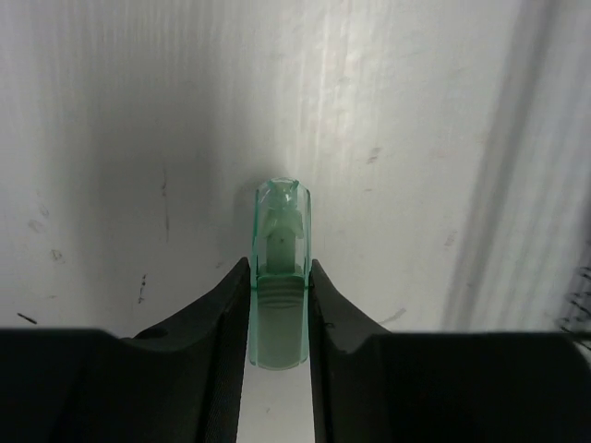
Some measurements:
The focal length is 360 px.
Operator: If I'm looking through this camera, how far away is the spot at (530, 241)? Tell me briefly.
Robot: Estimated at 0.190 m.
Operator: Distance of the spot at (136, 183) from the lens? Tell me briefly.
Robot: Maybe 0.157 m.
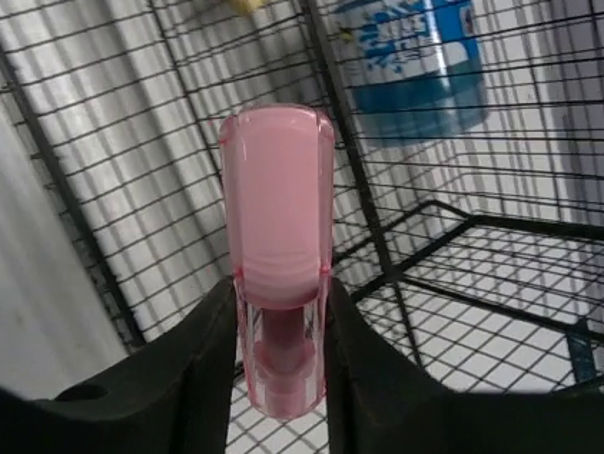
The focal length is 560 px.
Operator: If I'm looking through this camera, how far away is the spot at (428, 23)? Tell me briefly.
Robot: Estimated at 0.244 m.
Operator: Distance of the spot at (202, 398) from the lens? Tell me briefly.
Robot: Maybe 0.092 m.
